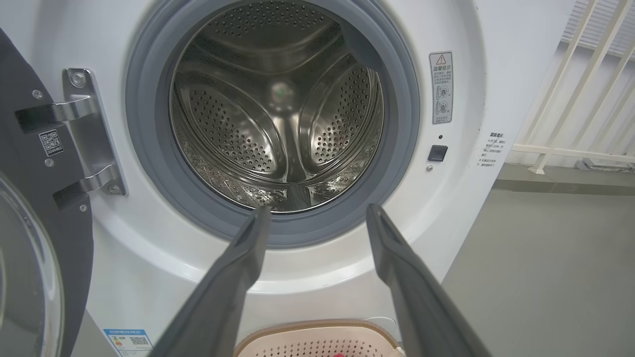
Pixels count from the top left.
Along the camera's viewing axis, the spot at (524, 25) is 0.221 m out.
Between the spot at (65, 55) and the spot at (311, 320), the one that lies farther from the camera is the spot at (311, 320).
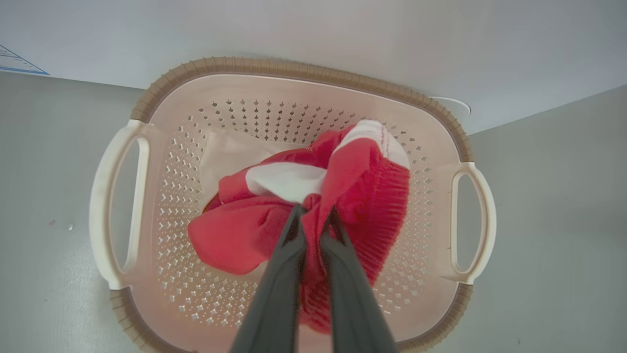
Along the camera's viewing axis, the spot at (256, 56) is 0.234 m out.
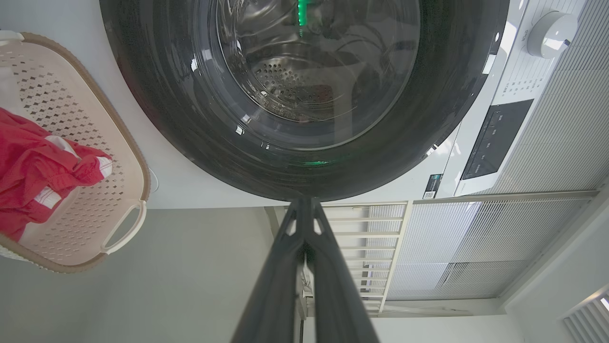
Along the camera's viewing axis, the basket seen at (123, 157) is 0.431 m out.
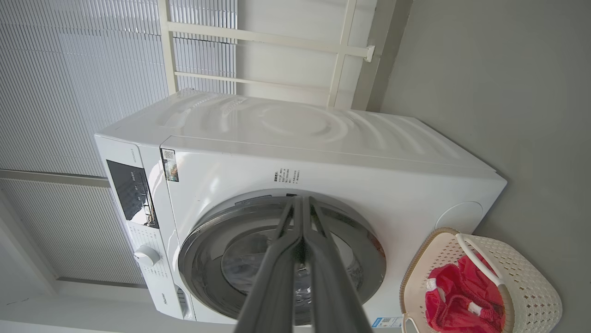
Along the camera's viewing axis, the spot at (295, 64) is 1.257 m out.
